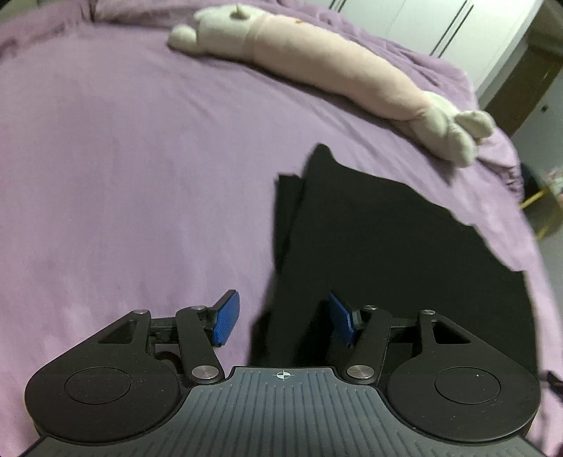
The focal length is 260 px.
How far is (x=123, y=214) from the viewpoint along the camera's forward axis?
0.171m

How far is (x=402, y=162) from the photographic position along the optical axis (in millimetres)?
393

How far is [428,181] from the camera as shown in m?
0.395

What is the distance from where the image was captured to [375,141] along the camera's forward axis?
40.6 cm

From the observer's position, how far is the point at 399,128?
48.2 cm

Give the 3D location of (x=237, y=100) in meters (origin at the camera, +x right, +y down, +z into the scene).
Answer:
(-0.062, -0.183, 0.329)

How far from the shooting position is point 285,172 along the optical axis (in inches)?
10.54

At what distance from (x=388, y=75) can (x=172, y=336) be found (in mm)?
520

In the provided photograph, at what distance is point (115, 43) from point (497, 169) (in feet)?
4.008

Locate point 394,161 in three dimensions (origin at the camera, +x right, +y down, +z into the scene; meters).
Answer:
(0.181, -0.115, 0.385)

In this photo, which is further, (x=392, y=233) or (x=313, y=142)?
(x=313, y=142)

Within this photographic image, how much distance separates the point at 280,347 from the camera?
0.147m

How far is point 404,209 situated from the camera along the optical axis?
286 mm

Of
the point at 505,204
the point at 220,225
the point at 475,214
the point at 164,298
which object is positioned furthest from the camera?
the point at 505,204

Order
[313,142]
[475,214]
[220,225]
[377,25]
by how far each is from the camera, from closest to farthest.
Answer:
[220,225], [313,142], [475,214], [377,25]

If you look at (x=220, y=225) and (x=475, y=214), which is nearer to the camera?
(x=220, y=225)

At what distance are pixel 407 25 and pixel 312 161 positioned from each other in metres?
1.889

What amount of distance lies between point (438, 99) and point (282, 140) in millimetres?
391

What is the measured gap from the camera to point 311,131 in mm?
345

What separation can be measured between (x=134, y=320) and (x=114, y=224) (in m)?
0.112

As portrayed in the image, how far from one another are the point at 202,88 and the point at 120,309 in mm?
315

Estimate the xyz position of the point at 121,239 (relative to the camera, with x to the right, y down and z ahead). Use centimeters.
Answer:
(-11.3, 0.5, 16.1)

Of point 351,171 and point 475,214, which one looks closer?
point 351,171
